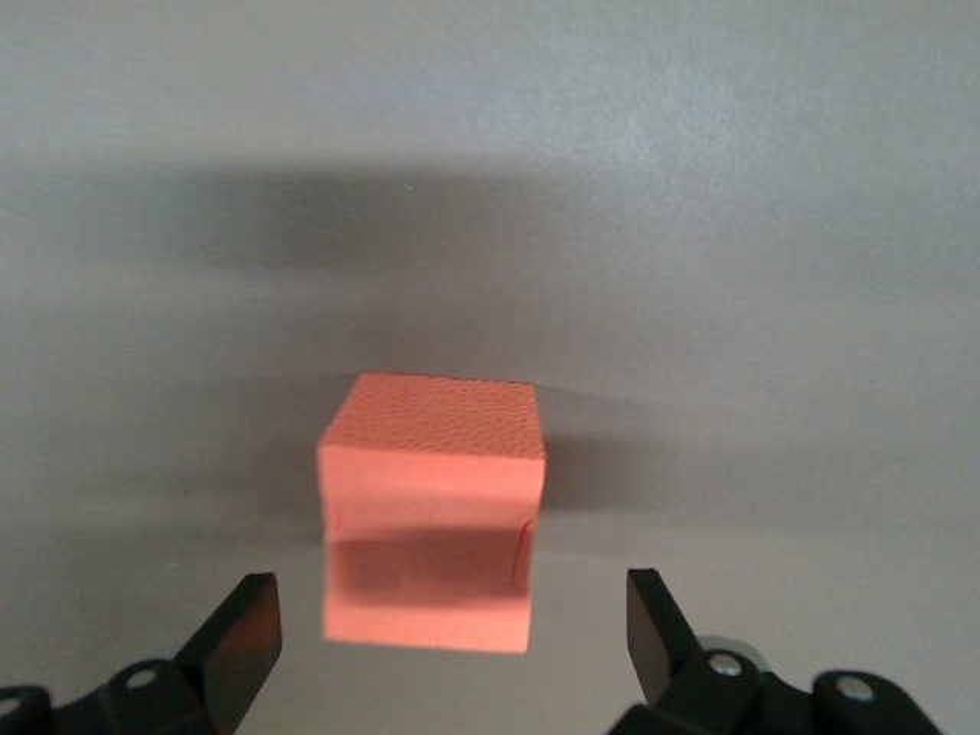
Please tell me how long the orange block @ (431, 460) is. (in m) 0.084 m end to end.
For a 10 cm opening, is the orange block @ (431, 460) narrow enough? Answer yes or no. yes
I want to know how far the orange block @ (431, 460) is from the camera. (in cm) Maybe 16.0 cm.
